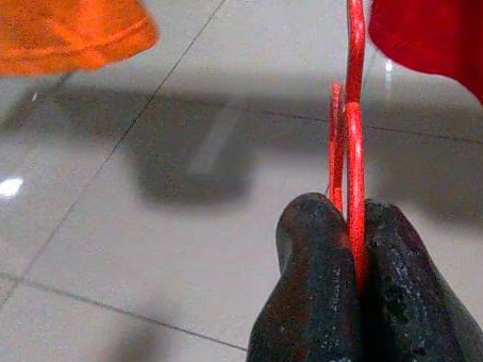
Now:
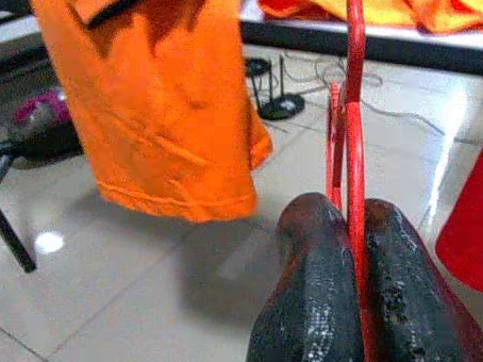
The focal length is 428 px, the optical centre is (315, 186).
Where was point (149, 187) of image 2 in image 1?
[21, 38]
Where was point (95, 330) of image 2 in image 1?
[61, 239]
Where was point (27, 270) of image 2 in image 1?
out of view
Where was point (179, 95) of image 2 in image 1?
out of view
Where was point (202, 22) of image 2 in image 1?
out of view
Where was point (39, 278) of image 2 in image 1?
out of view
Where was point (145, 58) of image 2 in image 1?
out of view
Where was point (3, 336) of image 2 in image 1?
out of view
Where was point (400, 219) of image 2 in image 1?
on the gripper
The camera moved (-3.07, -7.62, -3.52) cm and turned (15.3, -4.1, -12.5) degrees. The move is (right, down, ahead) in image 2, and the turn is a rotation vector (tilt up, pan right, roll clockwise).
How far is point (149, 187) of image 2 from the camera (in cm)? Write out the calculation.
In image 1: (21, 38)
Lens distortion: small
Corrected for the turn = (21, 38) rotated by (-15.3, 4.1, 12.5) degrees = (104, 111)
Shift in y = 111 - 187 = -76 px
Pixels from centre = 111 - 186 = -75 px
Depth = (focal length * move down - pixels from centre * move ahead) / shift = (428 * (-7.62) - (-75) * (-3.52)) / (-76) = (-3261.36 - 264) / (-76) = -3525.36 / (-76) = 46.4 cm
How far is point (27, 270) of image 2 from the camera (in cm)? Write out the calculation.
In image 1: out of view, so can't triangulate
Depth by eye: about 106.1 cm
